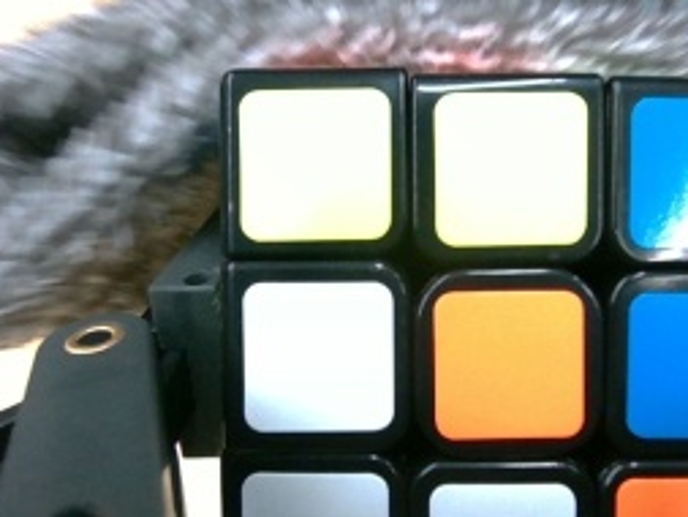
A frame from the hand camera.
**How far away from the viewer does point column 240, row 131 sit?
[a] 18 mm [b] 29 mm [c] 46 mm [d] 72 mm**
d

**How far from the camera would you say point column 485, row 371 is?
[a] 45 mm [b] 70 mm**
b

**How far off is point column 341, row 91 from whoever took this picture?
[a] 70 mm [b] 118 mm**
a

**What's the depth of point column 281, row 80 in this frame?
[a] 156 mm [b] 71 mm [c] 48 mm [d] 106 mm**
b

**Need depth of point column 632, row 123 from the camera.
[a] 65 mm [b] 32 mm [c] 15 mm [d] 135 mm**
a

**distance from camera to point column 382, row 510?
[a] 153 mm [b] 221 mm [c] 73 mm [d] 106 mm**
c

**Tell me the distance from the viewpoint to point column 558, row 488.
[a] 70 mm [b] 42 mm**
a

